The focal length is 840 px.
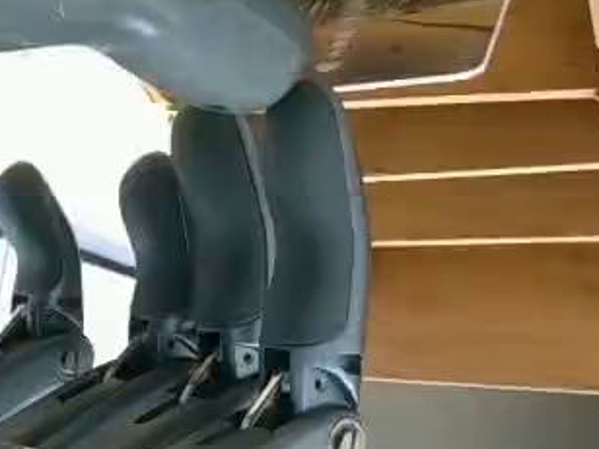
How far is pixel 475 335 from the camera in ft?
0.83

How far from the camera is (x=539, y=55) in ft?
0.56

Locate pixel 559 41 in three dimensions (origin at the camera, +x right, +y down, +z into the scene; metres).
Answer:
(0.052, -0.036, 0.169)

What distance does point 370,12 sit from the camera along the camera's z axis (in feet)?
0.50

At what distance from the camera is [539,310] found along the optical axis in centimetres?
24.7

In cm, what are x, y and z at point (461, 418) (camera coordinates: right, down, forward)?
(6.7, 8.1, 34.5)

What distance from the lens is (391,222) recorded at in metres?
0.22

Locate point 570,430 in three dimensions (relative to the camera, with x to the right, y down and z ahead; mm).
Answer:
(105, 80, 323)

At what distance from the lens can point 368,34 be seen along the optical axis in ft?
0.48

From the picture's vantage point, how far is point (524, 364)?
0.797 feet

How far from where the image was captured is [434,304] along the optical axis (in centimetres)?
26.2

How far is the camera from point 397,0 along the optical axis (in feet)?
0.50
